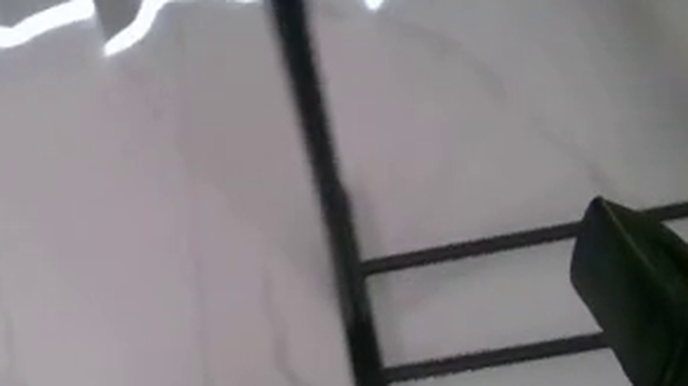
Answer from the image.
Operator: For the log: distance between the surface at (x=536, y=213) and the surface at (x=95, y=111), in millimetres? No need to be exact. Format: JSON
Robot: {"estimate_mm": 625}
Operator: Depth of the surface at (x=408, y=278) from the viewer, in millimetres? No need to be exact. Format: JSON
Robot: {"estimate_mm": 936}
Operator: How much distance separates the camera from the surface at (x=642, y=142), in millimetres? No need to be exact. Format: JSON
Robot: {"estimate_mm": 1020}
Operator: Where along the depth axis is the surface at (x=203, y=165), counting from the camera, in millimetres? No need to be exact. Format: JSON
Robot: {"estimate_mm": 1041}
Operator: From where the camera stands, is the surface at (x=375, y=36) or the surface at (x=536, y=213) closer? Format: JSON
Robot: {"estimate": "surface at (x=536, y=213)"}
